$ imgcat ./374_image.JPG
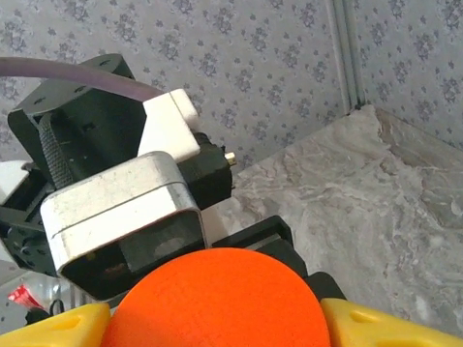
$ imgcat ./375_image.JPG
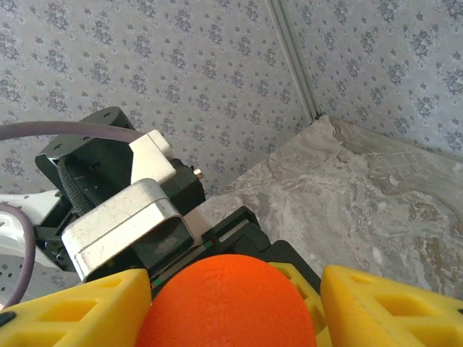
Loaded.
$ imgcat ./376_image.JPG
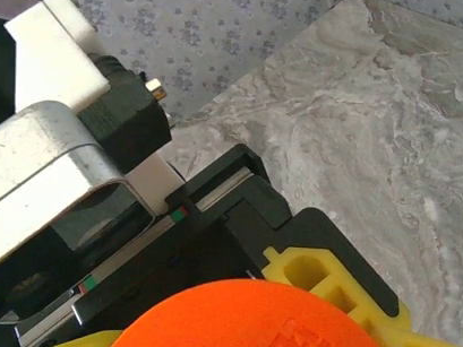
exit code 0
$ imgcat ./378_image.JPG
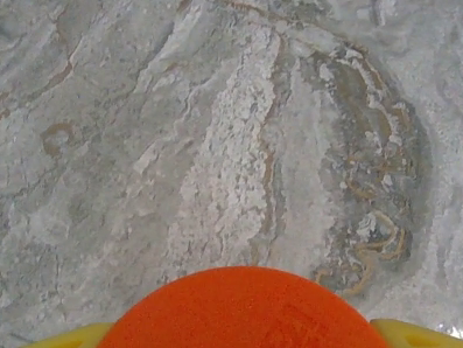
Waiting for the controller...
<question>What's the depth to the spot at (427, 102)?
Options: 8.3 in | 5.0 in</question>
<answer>8.3 in</answer>
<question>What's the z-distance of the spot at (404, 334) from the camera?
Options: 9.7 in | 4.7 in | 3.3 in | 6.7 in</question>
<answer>3.3 in</answer>
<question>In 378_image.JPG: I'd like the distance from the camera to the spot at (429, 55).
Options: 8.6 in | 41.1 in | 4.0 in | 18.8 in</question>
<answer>8.6 in</answer>
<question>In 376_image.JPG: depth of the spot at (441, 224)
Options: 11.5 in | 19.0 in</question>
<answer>19.0 in</answer>
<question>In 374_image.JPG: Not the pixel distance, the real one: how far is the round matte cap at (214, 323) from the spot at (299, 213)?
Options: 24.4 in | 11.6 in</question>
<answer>24.4 in</answer>
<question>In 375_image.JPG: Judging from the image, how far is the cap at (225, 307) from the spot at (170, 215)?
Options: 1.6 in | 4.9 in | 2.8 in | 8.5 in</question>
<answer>1.6 in</answer>
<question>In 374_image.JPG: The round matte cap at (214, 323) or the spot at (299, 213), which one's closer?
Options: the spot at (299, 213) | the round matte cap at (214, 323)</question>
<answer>the round matte cap at (214, 323)</answer>
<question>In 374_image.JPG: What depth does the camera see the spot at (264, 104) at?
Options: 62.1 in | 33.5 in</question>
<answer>33.5 in</answer>
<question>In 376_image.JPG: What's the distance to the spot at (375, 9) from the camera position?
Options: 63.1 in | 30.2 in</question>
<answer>30.2 in</answer>
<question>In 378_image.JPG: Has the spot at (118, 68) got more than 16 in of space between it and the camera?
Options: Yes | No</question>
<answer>No</answer>
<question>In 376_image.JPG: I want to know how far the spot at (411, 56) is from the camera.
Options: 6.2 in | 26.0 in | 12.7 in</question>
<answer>26.0 in</answer>
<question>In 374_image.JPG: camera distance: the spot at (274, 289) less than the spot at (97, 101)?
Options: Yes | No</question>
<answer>Yes</answer>
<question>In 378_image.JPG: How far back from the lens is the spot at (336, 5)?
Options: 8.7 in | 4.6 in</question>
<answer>8.7 in</answer>
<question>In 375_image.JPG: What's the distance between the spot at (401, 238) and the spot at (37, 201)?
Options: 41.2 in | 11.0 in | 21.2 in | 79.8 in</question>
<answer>21.2 in</answer>
